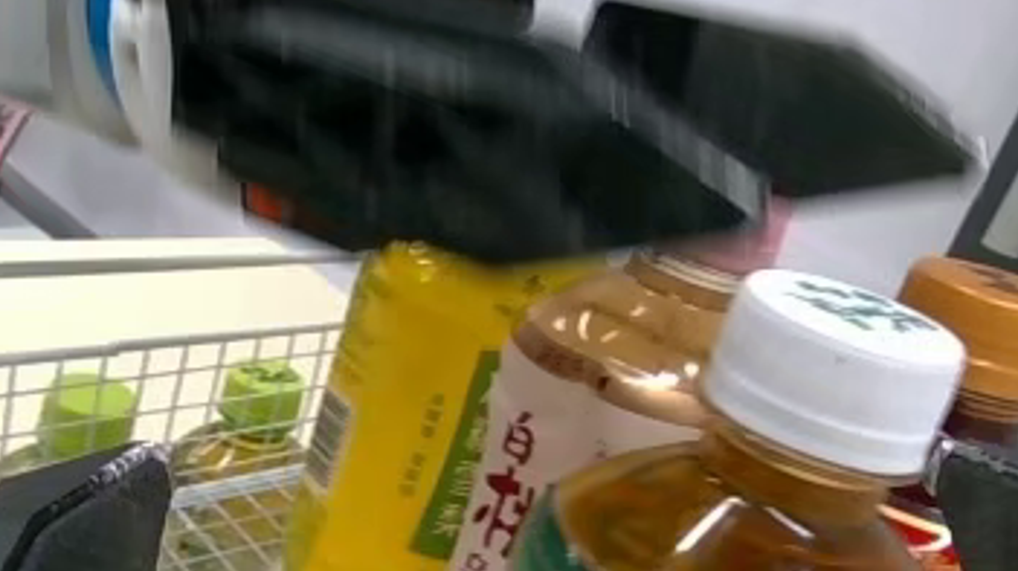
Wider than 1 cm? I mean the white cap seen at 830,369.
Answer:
Yes
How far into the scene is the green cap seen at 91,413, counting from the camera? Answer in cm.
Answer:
~36.5 cm
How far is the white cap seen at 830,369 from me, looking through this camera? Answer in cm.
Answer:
~12.8 cm
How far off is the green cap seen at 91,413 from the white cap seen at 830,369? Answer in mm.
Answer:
~288 mm
